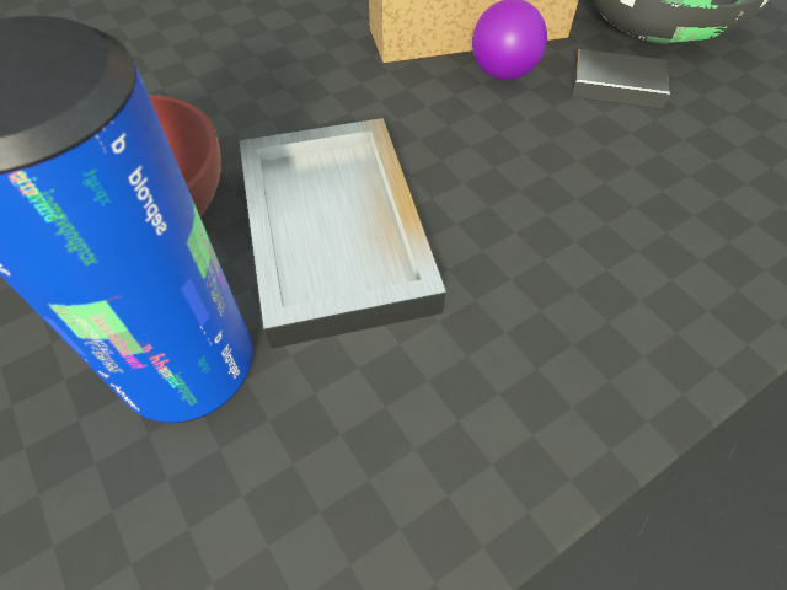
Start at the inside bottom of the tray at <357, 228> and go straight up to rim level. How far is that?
0.8 centimetres
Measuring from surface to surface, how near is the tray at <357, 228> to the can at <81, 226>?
0.7 centimetres
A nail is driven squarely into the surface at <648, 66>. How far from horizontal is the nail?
90°
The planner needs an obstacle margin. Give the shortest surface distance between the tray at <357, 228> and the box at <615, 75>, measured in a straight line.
11.7 centimetres
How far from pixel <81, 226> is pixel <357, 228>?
14.6 centimetres
